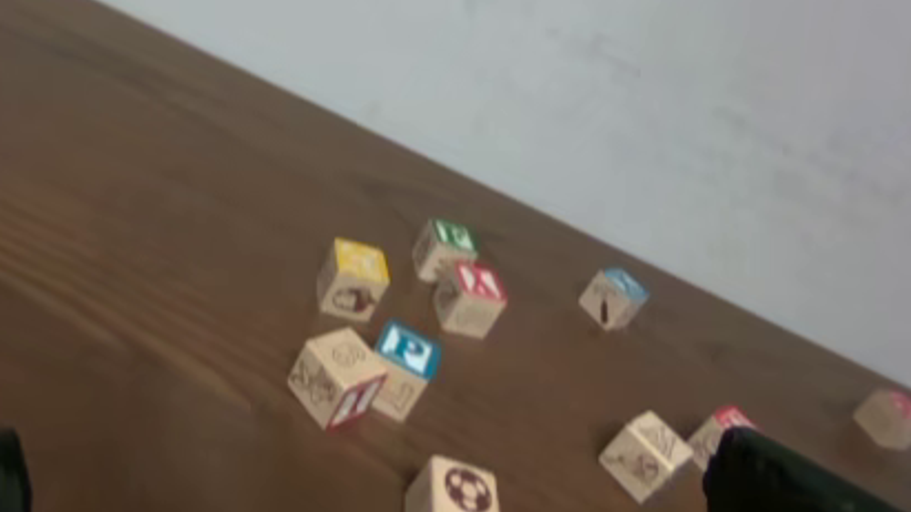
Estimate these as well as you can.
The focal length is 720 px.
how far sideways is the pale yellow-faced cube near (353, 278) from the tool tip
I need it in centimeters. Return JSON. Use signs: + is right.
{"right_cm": -0.5}

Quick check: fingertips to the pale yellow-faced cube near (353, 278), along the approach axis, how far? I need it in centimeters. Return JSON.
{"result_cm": 26.3}

